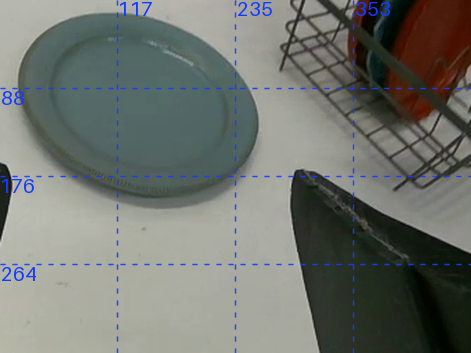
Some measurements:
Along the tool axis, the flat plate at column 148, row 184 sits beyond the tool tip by 0.15 metres.
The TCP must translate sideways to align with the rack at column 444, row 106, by 0.23 metres right.
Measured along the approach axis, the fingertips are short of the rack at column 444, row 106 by 0.21 metres.
